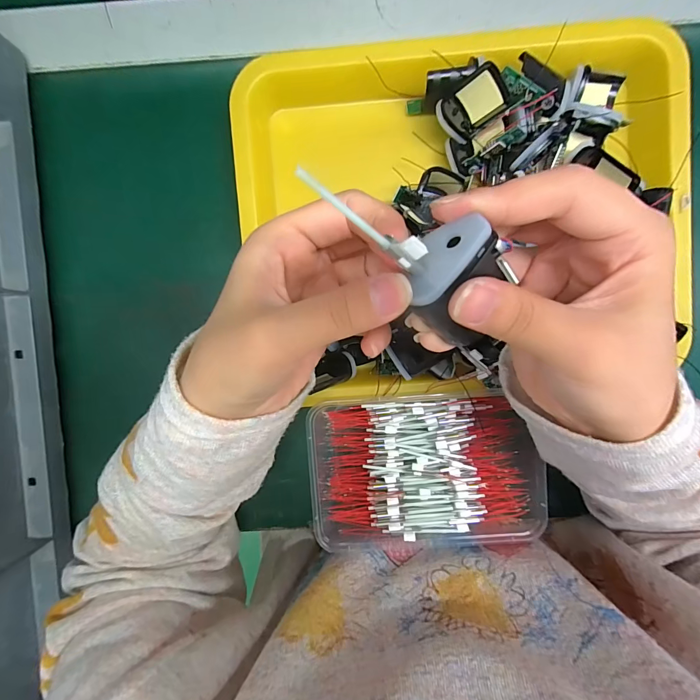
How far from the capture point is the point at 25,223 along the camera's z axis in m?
0.281

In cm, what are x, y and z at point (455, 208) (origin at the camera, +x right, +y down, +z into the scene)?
(3.4, -4.5, 11.8)

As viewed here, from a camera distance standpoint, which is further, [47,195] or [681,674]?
[47,195]

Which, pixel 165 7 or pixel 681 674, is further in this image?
pixel 165 7

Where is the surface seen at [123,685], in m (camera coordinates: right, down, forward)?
(-0.110, 0.162, 0.175)

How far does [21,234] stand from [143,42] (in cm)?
18.1

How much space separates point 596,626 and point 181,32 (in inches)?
19.29

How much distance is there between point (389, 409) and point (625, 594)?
0.184 metres

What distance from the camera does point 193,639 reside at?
0.683 feet

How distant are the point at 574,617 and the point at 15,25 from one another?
55.3 cm

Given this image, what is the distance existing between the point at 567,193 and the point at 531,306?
0.036 metres

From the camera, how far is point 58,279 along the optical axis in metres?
0.305

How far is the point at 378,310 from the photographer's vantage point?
12.4 centimetres

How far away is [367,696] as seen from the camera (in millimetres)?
176

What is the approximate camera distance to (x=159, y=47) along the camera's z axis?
0.971ft

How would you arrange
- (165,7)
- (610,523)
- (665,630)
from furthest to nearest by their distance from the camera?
(165,7), (610,523), (665,630)

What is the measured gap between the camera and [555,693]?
16.5 cm

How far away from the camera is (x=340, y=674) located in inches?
7.64

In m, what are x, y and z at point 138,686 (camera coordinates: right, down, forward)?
(-0.103, 0.164, 0.176)

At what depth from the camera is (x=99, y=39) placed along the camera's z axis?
0.287 metres

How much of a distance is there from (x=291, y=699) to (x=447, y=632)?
0.284 feet

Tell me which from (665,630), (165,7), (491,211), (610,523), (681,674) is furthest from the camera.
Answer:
(165,7)

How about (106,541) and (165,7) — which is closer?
(106,541)
